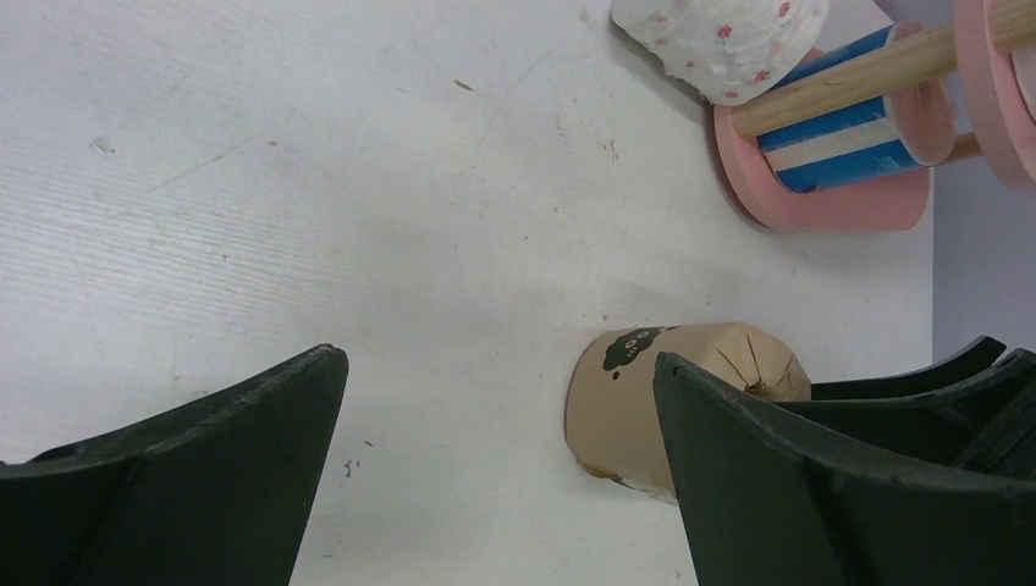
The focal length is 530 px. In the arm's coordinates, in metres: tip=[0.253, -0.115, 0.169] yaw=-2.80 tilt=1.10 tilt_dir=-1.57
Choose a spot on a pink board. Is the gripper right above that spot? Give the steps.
Pink board: at (1002, 121)
Going straight down, the gripper lands at: (340, 357)
Error right in the image: about 0.316 m
Error up in the image: about 0.139 m
Image right, in the arm's axes = (cos(yaw), sin(yaw)) = (cos(-2.80), sin(-2.80)) = (-0.942, -0.335)
Image up, in the arm's axes = (-sin(yaw), cos(yaw)) = (0.335, -0.942)
Move = error right * image right + error up * image up = 0.316 * (-0.942, -0.335) + 0.139 * (0.335, -0.942) = (-0.251, -0.237) m
Target = tip + move = (0.253, -0.115) + (-0.251, -0.237) = (0.002, -0.352) m
Distance to move = sqrt((-0.251)^2 + (-0.237)^2) = 0.345 m
Lined up (within 0.02 m)? 0.345 >= 0.02, so no
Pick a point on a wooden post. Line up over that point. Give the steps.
Wooden post: at (915, 60)
Going straight down, the gripper lands at: (340, 357)
Error right in the image: about 0.301 m
Error up in the image: about 0.189 m
Image right, in the arm's axes = (cos(yaw), sin(yaw)) = (cos(-2.80), sin(-2.80)) = (-0.942, -0.335)
Image up, in the arm's axes = (-sin(yaw), cos(yaw)) = (0.335, -0.942)
Move = error right * image right + error up * image up = 0.301 * (-0.942, -0.335) + 0.189 * (0.335, -0.942) = (-0.220, -0.279) m
Target = tip + move = (0.253, -0.115) + (-0.220, -0.279) = (0.033, -0.394) m
Distance to move = sqrt((-0.220)^2 + (-0.279)^2) = 0.355 m
Lined up already (within 0.02 m)? 0.355 >= 0.02, so no
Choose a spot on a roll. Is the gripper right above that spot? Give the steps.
Roll: at (882, 137)
Going straight down, the gripper lands at: (340, 357)
Error right in the image: about 0.345 m
Error up in the image: about 0.163 m
Image right, in the arm's axes = (cos(yaw), sin(yaw)) = (cos(-2.80), sin(-2.80)) = (-0.942, -0.335)
Image up, in the arm's axes = (-sin(yaw), cos(yaw)) = (0.335, -0.942)
Move = error right * image right + error up * image up = 0.345 * (-0.942, -0.335) + 0.163 * (0.335, -0.942) = (-0.270, -0.269) m
Target = tip + move = (0.253, -0.115) + (-0.270, -0.269) = (-0.017, -0.384) m
Distance to move = sqrt((-0.270)^2 + (-0.269)^2) = 0.381 m
Lined up (within 0.02 m)? 0.381 >= 0.02, so no
